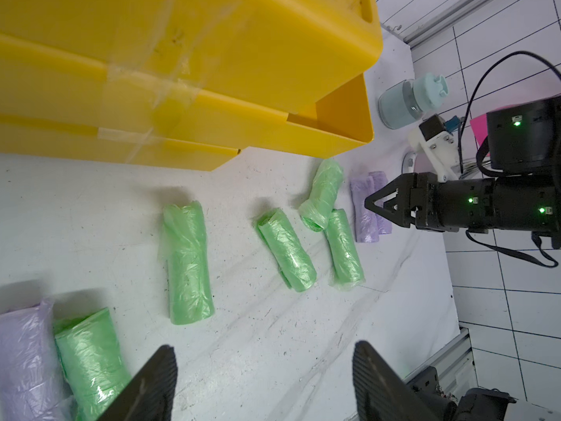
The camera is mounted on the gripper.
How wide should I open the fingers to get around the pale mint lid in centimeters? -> Probably around 6.6 cm.
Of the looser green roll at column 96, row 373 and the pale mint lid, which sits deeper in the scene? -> The pale mint lid is the farther one.
